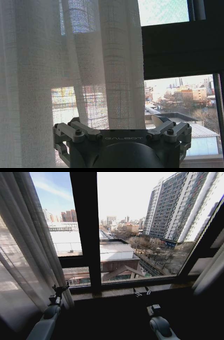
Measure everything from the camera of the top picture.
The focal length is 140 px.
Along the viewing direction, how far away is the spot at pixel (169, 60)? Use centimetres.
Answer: 33.7 centimetres
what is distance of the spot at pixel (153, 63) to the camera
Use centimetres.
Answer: 33.9 centimetres
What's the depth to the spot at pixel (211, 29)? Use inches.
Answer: 13.0 inches
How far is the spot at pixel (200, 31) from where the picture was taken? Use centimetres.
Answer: 33.2 centimetres
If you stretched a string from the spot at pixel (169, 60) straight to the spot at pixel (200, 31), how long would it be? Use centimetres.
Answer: 10.2 centimetres
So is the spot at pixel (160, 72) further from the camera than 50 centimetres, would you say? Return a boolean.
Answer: false
